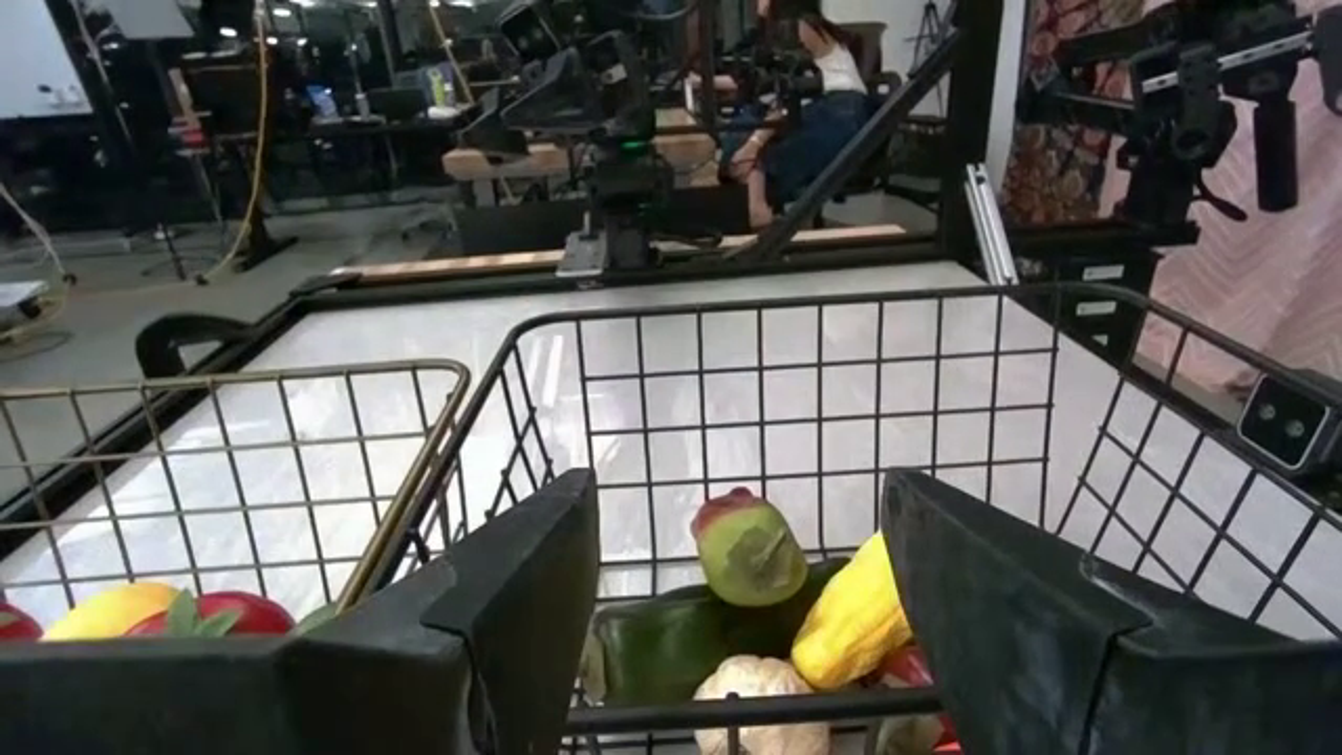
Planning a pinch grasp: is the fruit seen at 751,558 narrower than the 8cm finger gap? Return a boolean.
True
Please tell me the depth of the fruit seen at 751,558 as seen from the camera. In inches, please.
9.4in.
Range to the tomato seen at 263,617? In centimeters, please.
23.9cm.
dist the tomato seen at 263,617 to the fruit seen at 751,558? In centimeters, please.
17.5cm.
